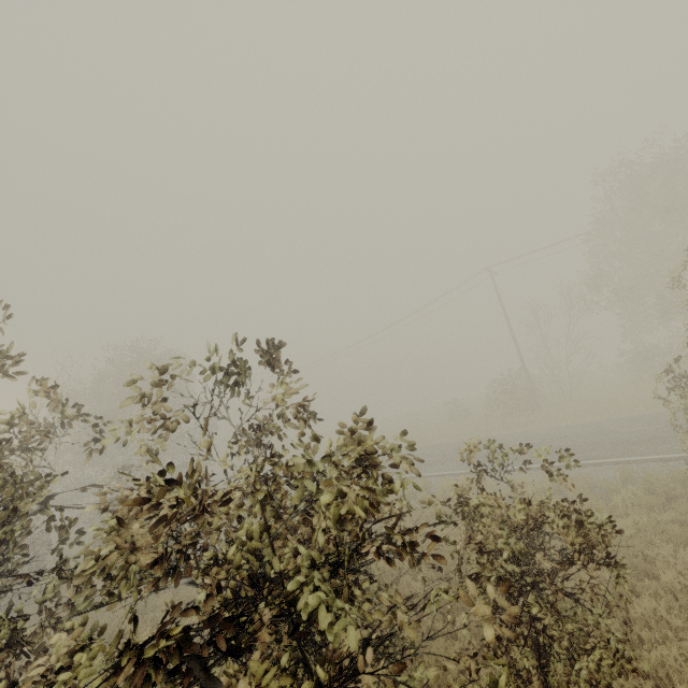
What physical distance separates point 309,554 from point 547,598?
10.5 ft

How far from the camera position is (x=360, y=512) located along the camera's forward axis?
1.78m

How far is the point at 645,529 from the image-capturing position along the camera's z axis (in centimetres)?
823

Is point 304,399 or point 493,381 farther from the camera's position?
point 493,381

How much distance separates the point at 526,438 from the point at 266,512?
20.3 metres

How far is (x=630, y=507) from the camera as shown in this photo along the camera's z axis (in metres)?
9.19

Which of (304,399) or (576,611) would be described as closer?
(304,399)

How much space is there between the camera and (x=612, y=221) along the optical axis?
21844 mm

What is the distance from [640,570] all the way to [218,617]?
8876 mm

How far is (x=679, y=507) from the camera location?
26.6 ft

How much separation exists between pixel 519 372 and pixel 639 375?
25.9 ft

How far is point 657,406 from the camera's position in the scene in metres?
18.4

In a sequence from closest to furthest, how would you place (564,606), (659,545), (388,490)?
(388,490), (564,606), (659,545)

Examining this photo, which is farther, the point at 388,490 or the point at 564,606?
the point at 564,606

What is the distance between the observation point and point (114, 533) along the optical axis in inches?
123

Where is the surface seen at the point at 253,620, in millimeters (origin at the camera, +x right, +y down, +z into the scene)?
(-621, 1892, 2352)

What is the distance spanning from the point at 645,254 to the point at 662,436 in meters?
14.9

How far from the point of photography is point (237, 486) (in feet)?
11.0

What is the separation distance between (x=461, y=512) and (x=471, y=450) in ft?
3.72

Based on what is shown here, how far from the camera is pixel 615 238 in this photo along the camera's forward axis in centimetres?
2364

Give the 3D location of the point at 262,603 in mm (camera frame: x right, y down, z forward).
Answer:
(-555, 1775, 2352)

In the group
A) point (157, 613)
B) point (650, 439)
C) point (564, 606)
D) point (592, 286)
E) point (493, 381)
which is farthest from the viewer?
point (493, 381)
